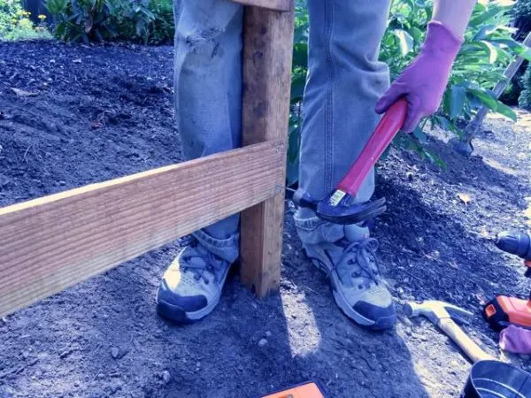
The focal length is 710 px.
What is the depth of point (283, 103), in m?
1.29
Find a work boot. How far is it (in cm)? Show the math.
Position in the image: (356, 280)
Edges: (327, 242), (388, 327)
Span in pixels = √((388 − 327)² + (327 − 242)²) = 105 px
Physical span ≈ 21.2 cm
Depth = focal length × physical span / span in pixels = 710 × 21.2 / 105 = 143.4 cm
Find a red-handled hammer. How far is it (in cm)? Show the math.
Position in the image: (357, 175)
Edges: (327, 220), (406, 101)
Span in pixels = √((406 − 327)² + (220 − 101)²) = 143 px
Physical span ≈ 25.2 cm
Depth = focal length × physical span / span in pixels = 710 × 25.2 / 143 = 125.1 cm
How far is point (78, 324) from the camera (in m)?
1.28
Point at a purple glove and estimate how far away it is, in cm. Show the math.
Position in the image: (424, 76)
Edges: (402, 130), (450, 31)
Span in pixels = √((450 − 402)² + (130 − 31)²) = 110 px
Physical span ≈ 19.6 cm
Depth = focal length × physical span / span in pixels = 710 × 19.6 / 110 = 126.5 cm
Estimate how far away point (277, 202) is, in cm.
135.8
